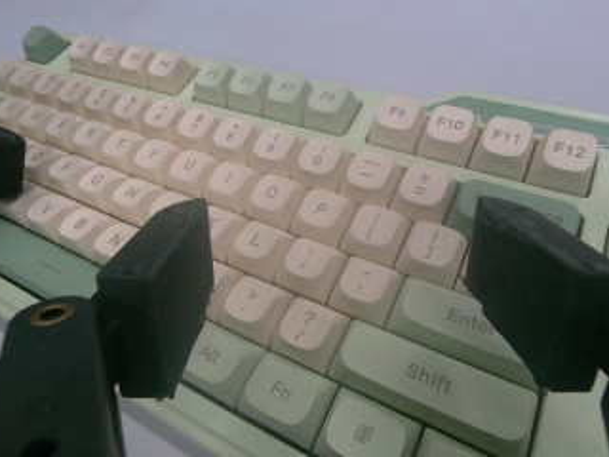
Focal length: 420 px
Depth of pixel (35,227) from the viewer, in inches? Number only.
6.2
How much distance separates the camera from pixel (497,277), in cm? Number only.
8.7
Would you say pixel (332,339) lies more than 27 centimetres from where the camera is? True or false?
false
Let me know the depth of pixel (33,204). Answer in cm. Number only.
16.1
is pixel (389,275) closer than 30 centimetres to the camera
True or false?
true
